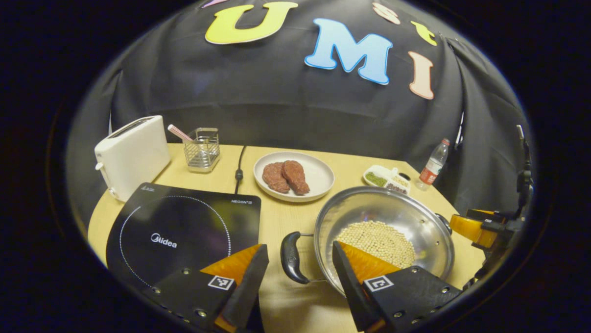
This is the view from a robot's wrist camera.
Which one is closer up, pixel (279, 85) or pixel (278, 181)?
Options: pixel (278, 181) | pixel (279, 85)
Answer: pixel (278, 181)
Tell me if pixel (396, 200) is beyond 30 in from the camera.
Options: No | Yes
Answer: No
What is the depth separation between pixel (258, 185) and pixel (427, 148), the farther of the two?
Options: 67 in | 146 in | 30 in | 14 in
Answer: 14 in
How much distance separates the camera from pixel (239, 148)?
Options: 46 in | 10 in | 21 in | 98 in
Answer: 21 in
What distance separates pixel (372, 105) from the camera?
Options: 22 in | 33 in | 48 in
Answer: 22 in
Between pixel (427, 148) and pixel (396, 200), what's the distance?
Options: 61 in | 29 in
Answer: 29 in
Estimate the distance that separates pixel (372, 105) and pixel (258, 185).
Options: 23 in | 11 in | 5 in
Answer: 23 in
